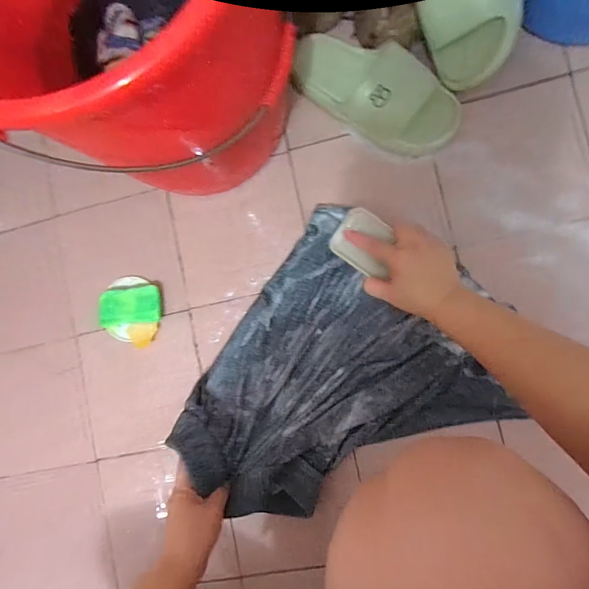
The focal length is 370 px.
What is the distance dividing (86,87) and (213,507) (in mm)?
412

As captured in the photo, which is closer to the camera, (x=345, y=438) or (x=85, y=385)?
(x=345, y=438)

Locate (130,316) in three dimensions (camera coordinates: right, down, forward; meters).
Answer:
(-0.254, 0.034, 0.565)

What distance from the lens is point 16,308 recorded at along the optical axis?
0.610m

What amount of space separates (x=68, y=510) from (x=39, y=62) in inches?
25.10

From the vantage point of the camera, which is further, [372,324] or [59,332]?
[59,332]

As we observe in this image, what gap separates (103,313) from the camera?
1.858 ft

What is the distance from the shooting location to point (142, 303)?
560 mm

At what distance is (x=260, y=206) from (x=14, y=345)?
0.475 metres

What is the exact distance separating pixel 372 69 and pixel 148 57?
1.136ft

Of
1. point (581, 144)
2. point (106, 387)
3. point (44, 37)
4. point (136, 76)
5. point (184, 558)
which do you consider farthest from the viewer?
point (106, 387)

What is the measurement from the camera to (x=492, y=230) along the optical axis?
50.9 centimetres

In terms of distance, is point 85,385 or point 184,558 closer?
point 184,558

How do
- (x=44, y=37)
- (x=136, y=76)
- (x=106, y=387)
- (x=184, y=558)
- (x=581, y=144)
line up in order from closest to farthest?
(x=136, y=76) → (x=184, y=558) → (x=44, y=37) → (x=581, y=144) → (x=106, y=387)

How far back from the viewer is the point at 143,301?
56.0 cm

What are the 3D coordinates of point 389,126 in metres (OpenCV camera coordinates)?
(0.132, -0.233, 0.509)

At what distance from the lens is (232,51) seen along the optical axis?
0.357 metres

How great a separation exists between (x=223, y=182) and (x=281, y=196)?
0.295 feet

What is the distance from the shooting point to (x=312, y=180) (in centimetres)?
55.0

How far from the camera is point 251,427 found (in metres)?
0.487

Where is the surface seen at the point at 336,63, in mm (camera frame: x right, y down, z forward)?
(59, -319, 506)

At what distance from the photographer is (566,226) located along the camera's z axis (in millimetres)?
496

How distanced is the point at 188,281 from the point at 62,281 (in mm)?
219
